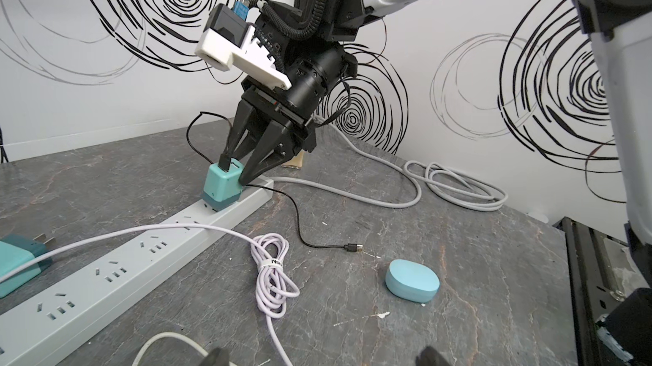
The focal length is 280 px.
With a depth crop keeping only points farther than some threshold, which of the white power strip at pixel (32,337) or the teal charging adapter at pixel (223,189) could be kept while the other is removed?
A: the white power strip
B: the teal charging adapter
B

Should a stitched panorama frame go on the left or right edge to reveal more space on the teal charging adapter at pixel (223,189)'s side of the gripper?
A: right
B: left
B

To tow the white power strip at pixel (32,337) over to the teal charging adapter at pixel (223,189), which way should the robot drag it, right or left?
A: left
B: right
B

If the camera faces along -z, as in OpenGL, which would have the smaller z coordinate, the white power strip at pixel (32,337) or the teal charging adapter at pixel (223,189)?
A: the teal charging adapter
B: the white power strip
A

